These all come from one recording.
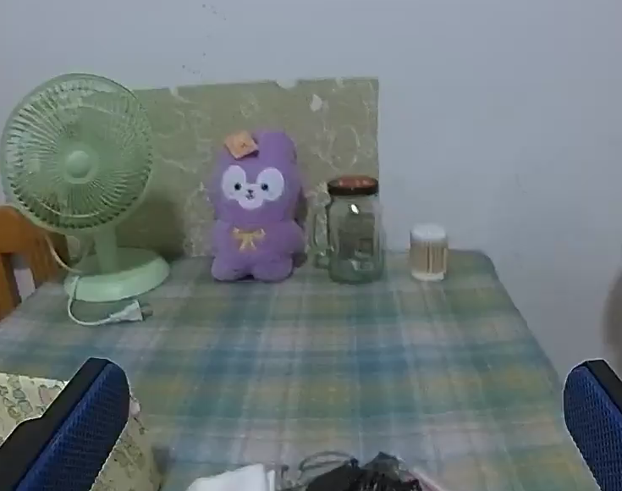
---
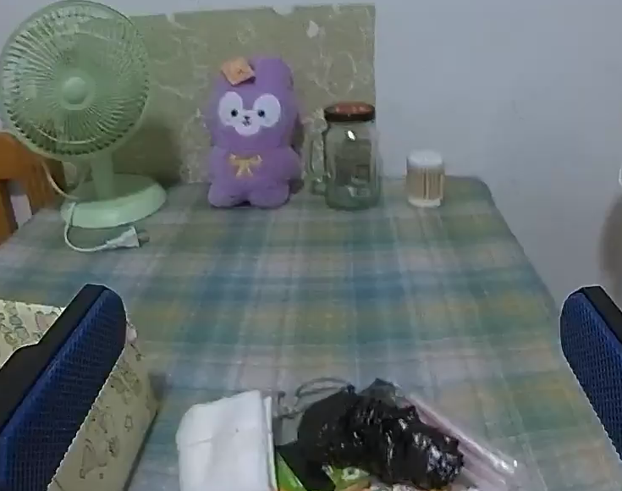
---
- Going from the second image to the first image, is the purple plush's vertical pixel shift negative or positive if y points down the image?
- Positive.
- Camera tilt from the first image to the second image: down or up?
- Down.
